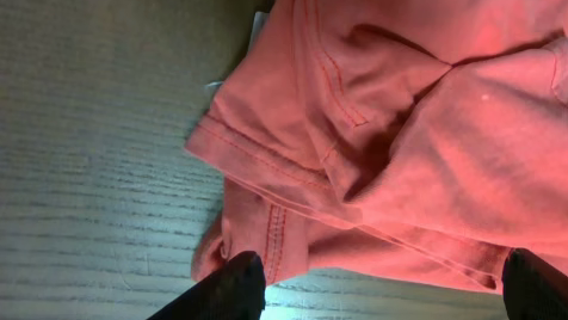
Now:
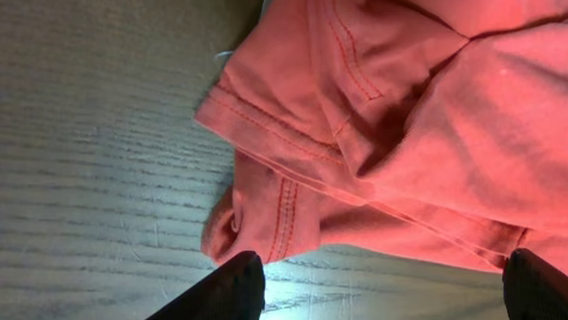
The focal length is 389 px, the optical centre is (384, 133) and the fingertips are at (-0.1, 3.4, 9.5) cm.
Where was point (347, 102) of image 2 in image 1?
[333, 129]
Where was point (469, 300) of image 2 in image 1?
out of view
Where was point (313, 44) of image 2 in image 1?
[299, 75]
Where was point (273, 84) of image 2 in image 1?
[262, 113]
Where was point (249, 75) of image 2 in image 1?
[239, 105]
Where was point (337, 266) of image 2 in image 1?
[327, 290]
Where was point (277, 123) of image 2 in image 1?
[265, 151]
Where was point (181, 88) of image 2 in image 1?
[172, 119]
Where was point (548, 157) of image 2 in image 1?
[531, 178]
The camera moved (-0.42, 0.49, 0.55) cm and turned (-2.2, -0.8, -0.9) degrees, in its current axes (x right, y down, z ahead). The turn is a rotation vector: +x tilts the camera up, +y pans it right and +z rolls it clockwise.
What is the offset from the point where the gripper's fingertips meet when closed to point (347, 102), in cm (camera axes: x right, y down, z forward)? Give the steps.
Same point in image 1: (333, 129)
Lens distortion: small
Without the rotation = (333, 129) rotated by (2.2, 0.8, 0.9) degrees = (339, 113)
Shift in y = 113 - 102 = 11 px
Pixels from centre = 113 - 133 = -20 px
Depth = (focal length * move down - pixels from centre * move ahead) / shift = (389 * 0.49 - (-20) * 0.55) / 11 = (190.61 - (-11)) / 11 = 201.61 / 11 = 18.3 cm
Right of the camera = (x - centre x) * depth / focal length = (347 - 384) * 18.3 / 389 = -1.7 cm
Down from the camera = (y - centre y) * depth / focal length = (102 - 133) * 18.3 / 389 = -1.5 cm
From the fingertips = (right, down, depth) - fingertips = (-1.7, -1.5, 18.3) - (-0.1, 3.4, 9.5) = (-1.6, -4.9, 8.8) cm
Between the fingers? no
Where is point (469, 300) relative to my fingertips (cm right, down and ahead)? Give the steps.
Same point in image 1: out of view, so can't triangulate
Estimated depth ~ 24.3 cm
Right of the camera = (x - centre x) * depth / focal length = (469 - 384) * 24.3 / 389 = 5.3 cm
Down from the camera = (y - centre y) * depth / focal length = (300 - 133) * 24.3 / 389 = 10.4 cm
From the fingertips = (right, down, depth) - fingertips = (5.3, 10.4, 24.3) - (-0.1, 3.4, 9.5) = (5.4, 7.0, 14.8) cm
Between the fingers? no
